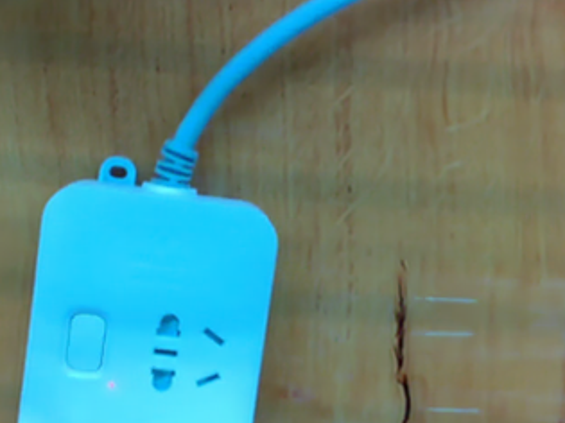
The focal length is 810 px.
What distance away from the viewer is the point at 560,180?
0.290 m

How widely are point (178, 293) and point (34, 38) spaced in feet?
0.323

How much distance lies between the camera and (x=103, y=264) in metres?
0.245

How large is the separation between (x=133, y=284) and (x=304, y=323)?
6.7 cm

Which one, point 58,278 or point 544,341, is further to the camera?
point 544,341

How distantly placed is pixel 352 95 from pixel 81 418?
0.139m

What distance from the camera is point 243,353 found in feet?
0.832

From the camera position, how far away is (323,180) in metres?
0.281

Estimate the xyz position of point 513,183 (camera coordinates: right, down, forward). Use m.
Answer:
(0.078, -0.009, 0.288)

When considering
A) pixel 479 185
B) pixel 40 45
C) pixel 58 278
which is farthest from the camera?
pixel 479 185

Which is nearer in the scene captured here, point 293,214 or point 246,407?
point 246,407

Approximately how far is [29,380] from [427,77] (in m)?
0.165

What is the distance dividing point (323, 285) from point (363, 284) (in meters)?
0.014

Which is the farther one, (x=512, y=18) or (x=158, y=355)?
(x=512, y=18)

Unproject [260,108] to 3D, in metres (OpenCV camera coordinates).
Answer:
(-0.007, -0.035, 0.276)

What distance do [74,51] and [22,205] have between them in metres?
0.055

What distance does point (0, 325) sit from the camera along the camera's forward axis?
0.270m

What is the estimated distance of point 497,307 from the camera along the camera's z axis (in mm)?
291

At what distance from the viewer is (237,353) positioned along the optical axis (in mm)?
253

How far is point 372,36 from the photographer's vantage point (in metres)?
0.279

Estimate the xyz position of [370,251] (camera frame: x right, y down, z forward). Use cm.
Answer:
(3.0, 1.4, 28.4)

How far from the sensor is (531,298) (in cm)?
29.2

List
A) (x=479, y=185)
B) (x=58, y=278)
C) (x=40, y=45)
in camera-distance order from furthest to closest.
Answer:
(x=479, y=185), (x=40, y=45), (x=58, y=278)
